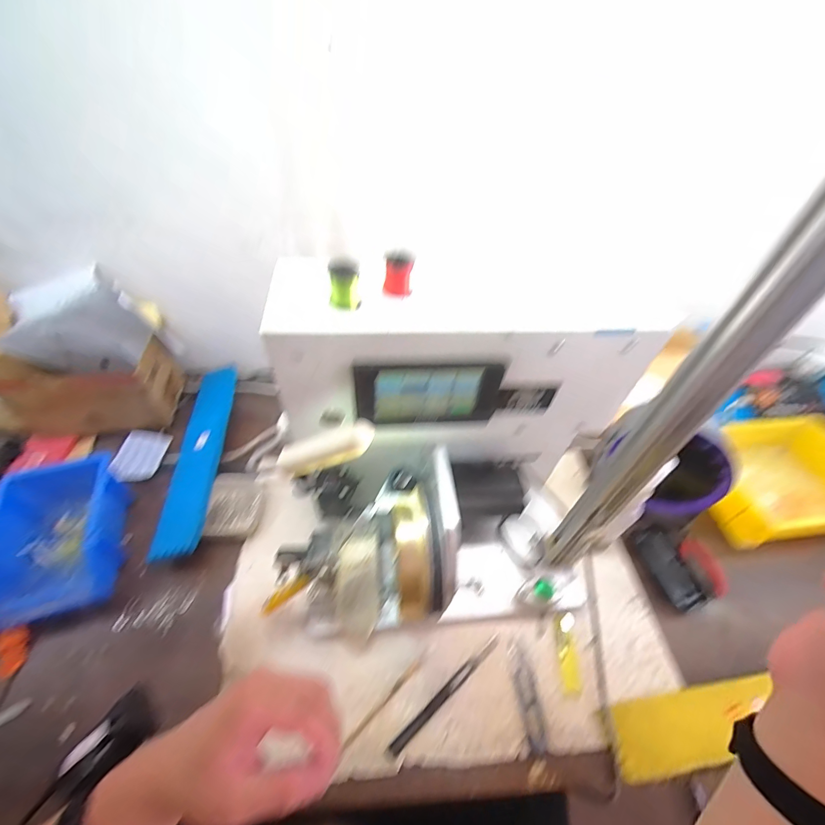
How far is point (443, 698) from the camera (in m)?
0.434
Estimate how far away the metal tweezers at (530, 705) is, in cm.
43.8
